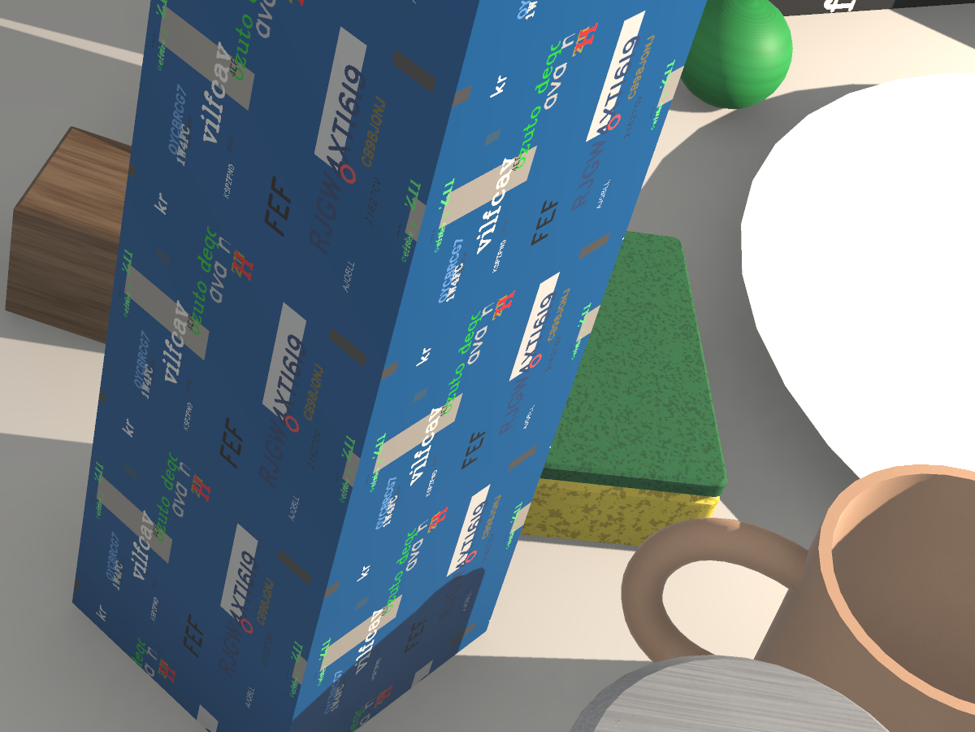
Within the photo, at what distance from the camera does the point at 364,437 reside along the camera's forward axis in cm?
39.3

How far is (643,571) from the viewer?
1.579 feet

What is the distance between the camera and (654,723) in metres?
0.371

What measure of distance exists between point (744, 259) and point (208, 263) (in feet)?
0.838

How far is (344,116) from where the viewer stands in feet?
1.175

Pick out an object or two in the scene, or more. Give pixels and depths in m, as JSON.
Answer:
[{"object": "mug", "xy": [880, 578], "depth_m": 0.509}]

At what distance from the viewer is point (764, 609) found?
0.548 metres

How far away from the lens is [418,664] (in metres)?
0.496

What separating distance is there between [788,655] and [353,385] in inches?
5.38

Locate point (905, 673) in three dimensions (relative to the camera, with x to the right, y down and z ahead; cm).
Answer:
(8.8, 6.5, 43.7)

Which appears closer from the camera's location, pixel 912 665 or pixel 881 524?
pixel 881 524

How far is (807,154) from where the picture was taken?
26.39 inches

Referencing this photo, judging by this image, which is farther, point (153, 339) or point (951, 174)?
point (951, 174)

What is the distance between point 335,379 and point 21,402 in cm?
17.8

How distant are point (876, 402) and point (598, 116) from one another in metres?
0.240

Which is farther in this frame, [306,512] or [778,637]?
[778,637]

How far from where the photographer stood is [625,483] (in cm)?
53.4

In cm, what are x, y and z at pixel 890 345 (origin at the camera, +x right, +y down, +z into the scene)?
(12.2, -0.6, 62.8)
